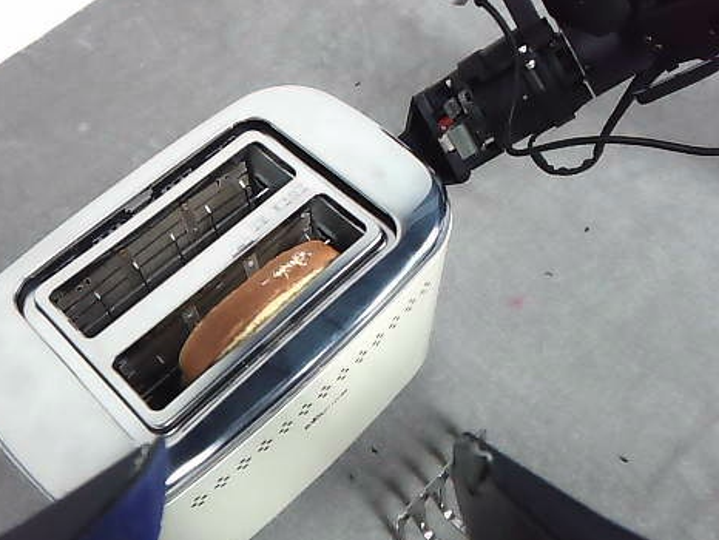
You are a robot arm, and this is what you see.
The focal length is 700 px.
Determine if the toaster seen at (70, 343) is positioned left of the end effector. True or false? True.
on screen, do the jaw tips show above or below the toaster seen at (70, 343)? Below.
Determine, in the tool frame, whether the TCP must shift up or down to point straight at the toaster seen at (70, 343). Down.
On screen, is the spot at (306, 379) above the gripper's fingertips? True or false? True.
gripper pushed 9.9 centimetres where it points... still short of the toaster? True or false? True.
